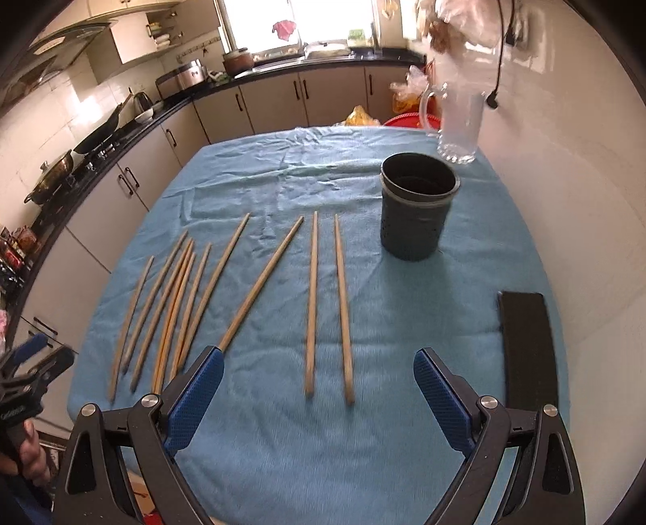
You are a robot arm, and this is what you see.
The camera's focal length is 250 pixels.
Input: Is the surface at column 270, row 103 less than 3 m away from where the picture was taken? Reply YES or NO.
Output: YES
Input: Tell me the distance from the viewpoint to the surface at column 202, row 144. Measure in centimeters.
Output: 138.3 cm
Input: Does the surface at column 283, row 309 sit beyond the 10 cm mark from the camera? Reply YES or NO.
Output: YES
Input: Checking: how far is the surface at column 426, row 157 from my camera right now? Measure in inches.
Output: 9.0 in
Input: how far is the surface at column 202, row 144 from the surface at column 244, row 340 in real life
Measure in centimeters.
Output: 166.4 cm
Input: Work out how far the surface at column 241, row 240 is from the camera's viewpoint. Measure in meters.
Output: 0.330 m
